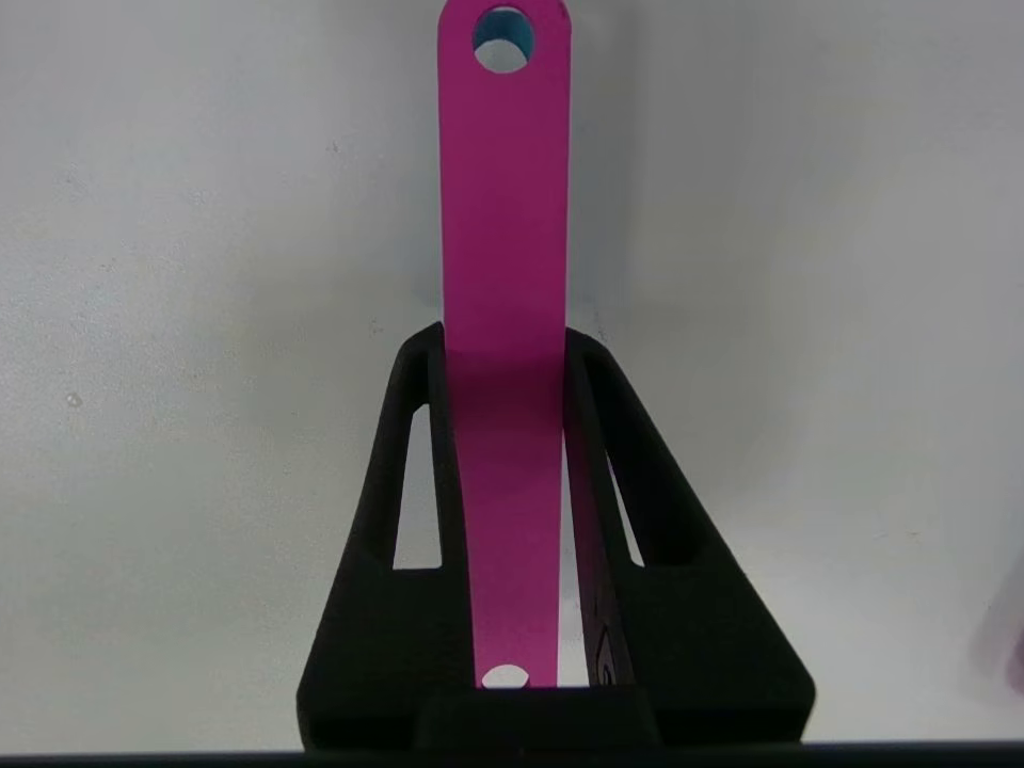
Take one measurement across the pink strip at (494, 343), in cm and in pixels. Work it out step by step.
Physical span ≈ 1.9 cm
Edges: (445, 343), (564, 343)
Span in pixels = 564 − 445 = 119 px
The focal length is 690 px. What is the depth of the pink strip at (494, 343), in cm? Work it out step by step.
Distance = focal length × physical span ÷ span in pixels = 690 × 1.9 ÷ 119 = 11.0 cm
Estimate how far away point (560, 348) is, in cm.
11.2
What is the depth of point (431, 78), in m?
0.123
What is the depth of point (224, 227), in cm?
12.9
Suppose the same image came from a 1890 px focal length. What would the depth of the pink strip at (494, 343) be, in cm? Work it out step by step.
Distance = focal length × physical span ÷ span in pixels = 1890 × 1.9 ÷ 119 = 30.2 cm
